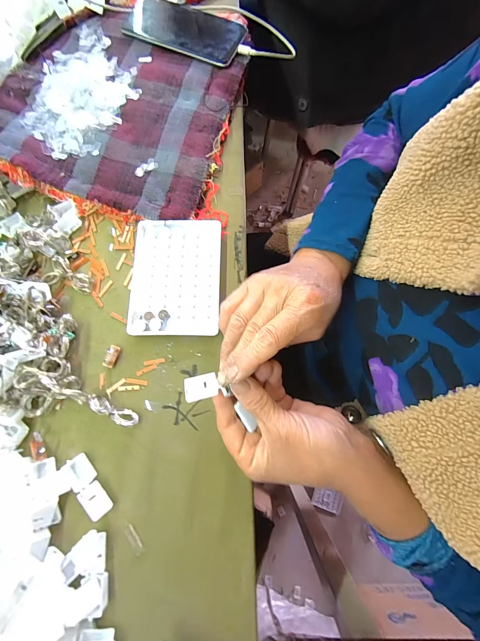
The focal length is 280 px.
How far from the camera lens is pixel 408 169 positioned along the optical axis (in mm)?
216

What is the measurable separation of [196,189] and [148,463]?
29.4 centimetres

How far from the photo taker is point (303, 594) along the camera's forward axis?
898mm

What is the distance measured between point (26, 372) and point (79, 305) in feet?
0.267

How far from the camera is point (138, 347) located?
0.978ft

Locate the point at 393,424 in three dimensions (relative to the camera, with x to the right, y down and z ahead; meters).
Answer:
(0.121, 0.080, 0.229)

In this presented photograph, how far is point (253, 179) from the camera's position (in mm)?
1098

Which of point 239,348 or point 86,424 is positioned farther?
point 86,424

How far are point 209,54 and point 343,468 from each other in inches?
19.25

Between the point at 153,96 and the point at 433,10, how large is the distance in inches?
20.76

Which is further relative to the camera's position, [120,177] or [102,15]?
[102,15]

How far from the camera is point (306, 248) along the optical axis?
0.890 feet

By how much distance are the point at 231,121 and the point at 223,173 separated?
87mm

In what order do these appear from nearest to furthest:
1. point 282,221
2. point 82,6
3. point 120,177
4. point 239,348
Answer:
point 239,348
point 120,177
point 82,6
point 282,221

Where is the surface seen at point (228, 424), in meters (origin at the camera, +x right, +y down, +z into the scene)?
(-0.010, 0.084, 0.240)

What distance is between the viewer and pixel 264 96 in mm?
607

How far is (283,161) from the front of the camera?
4.013ft

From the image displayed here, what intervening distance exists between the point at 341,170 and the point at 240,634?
0.440m

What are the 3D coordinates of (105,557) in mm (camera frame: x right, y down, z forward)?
(-116, 203, 256)

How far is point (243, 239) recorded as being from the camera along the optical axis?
1.058 ft

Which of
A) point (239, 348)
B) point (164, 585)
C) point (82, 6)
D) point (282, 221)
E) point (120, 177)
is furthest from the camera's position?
point (282, 221)

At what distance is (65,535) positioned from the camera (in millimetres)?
260

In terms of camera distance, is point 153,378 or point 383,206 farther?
point 153,378
